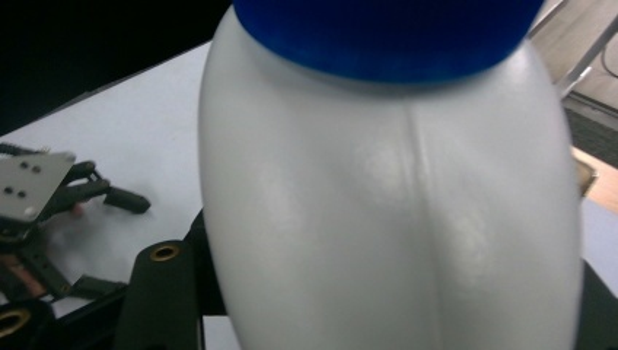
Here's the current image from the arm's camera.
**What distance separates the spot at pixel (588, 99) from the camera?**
It's about 136.6cm away.

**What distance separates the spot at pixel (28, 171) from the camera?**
It's about 22.2cm away.

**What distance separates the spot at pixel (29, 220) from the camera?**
It's about 21.3cm away.

